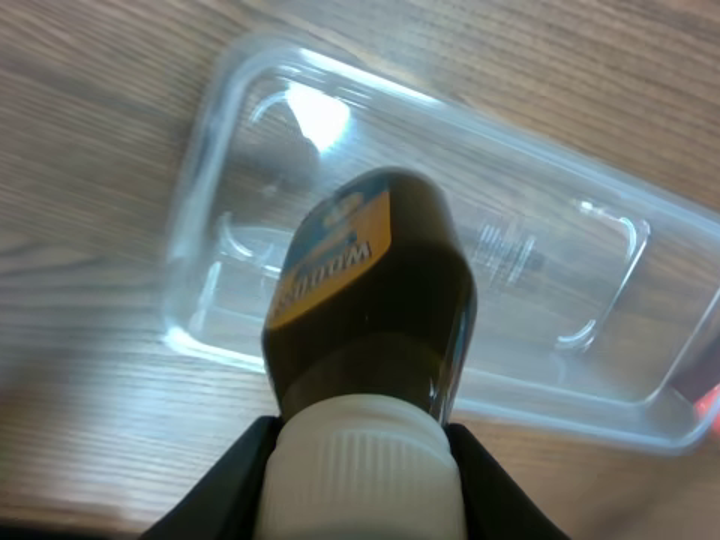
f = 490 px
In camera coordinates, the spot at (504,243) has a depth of 33.1 centimeters.
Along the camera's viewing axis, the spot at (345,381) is 8.7 centimeters out.
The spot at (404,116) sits 28.8 centimeters from the camera.
